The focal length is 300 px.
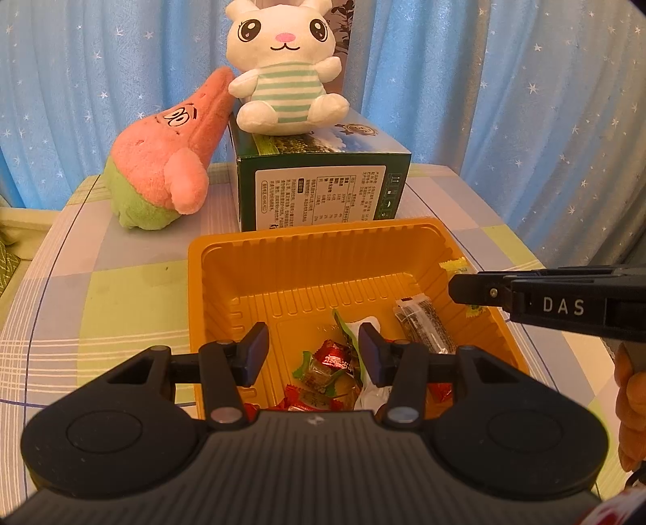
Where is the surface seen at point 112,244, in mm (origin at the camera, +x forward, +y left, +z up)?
(346, 276, 15)

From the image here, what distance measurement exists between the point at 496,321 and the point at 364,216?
20.8cm

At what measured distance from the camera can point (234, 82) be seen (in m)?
0.272

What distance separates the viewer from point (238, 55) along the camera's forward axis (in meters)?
0.267

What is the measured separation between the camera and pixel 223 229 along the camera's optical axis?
393mm

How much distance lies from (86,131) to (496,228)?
1005mm

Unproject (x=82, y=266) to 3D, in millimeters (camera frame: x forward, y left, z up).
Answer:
(310, 305, -14)

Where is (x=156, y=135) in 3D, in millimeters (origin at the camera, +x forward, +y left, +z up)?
(323, 201, 151)

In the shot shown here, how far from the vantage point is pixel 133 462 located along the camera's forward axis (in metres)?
0.039

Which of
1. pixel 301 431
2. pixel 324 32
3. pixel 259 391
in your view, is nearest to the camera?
pixel 301 431

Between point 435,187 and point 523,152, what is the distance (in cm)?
34.8

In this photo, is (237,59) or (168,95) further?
(168,95)

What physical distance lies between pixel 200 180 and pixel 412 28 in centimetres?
57.1

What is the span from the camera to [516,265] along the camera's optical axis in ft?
1.354

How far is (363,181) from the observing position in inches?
13.62

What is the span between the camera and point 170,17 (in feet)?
1.453

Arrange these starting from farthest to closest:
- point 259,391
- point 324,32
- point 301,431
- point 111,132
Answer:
1. point 111,132
2. point 324,32
3. point 259,391
4. point 301,431

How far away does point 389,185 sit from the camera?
36.1cm

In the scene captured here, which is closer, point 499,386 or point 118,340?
point 499,386

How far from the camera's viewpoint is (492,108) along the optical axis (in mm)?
597

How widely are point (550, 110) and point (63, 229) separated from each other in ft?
3.466

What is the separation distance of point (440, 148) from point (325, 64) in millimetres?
463

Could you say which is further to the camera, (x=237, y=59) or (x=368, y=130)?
(x=368, y=130)
